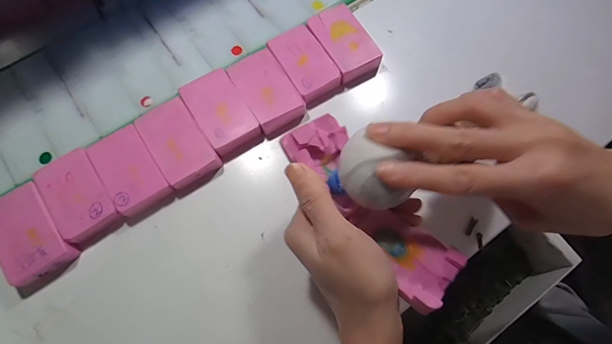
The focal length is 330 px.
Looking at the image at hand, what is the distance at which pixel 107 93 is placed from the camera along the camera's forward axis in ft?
1.015

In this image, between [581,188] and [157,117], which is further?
[157,117]

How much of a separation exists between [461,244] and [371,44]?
198 millimetres

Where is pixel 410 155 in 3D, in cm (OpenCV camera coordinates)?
(6.0, -0.9, 18.7)

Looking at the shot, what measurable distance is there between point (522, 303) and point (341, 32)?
313 mm

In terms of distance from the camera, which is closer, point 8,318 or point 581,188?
point 581,188

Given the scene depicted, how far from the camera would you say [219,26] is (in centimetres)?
33.3

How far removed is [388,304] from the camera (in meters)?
0.180

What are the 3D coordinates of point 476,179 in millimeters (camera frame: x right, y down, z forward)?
(89, 4, 170)

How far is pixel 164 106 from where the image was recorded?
0.967 ft

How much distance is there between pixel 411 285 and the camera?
0.197m

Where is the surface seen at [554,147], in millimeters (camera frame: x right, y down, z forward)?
(124, -12, 162)

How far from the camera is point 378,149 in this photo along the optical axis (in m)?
0.188

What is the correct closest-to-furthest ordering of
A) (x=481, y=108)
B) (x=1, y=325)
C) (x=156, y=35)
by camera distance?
(x=481, y=108)
(x=1, y=325)
(x=156, y=35)

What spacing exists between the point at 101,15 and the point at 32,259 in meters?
0.241

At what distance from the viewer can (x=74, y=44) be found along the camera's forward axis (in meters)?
0.327

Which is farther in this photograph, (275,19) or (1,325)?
(275,19)

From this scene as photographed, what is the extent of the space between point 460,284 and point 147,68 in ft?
1.236

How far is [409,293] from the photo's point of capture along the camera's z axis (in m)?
0.194

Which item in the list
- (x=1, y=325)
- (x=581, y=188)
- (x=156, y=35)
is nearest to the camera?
(x=581, y=188)

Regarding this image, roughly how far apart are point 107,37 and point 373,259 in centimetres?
32.3

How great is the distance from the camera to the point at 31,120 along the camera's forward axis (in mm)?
301

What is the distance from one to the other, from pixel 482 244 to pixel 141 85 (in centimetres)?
33.3
